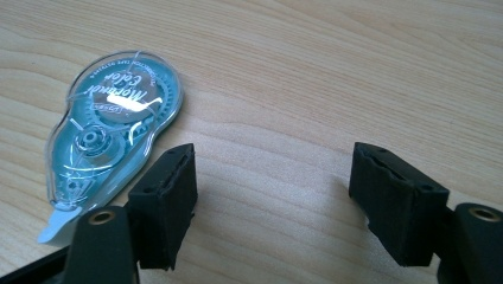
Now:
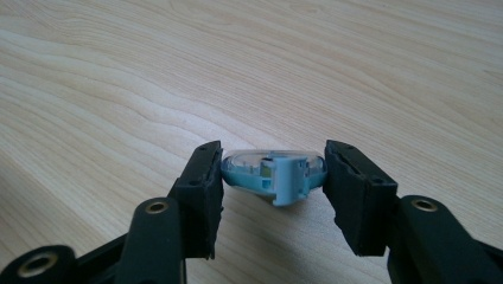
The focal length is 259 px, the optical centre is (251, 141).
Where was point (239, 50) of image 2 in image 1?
out of view
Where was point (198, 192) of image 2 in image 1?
on the gripper
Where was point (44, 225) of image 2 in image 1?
out of view
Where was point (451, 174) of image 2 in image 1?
[343, 83]
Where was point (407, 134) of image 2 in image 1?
[298, 48]
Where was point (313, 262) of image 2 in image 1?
hidden
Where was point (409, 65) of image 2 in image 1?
out of view
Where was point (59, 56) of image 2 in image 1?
out of view
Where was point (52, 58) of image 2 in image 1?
out of view
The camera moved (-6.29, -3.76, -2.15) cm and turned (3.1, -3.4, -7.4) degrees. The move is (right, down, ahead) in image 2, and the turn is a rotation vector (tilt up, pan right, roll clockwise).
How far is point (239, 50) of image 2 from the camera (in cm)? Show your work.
Match in image 1: out of view, so can't triangulate
Depth by eye ≈ 22.1 cm
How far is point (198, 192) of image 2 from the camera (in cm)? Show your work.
Match in image 1: it moves with the camera, so can't triangulate
Depth by eye ≈ 7.0 cm
